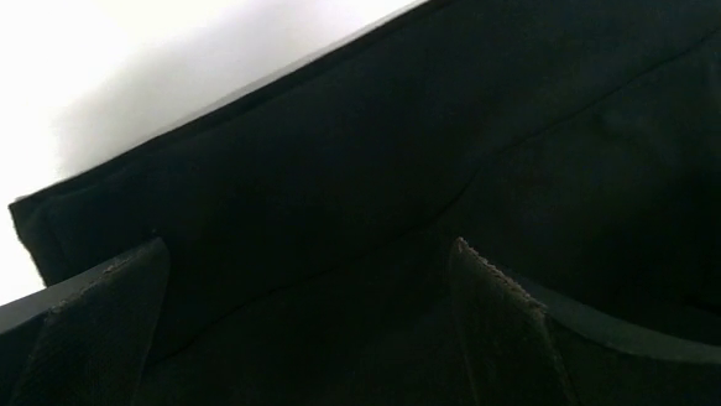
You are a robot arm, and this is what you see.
Q1. In which direction and by how much should the end effector translate sideways to align with the plain black soft fabric garment near [532, 116]?
A1. Right by 3.4 inches.

Q2. Depth to the plain black soft fabric garment near [532, 116], please.
A2. Around 7.4 inches.

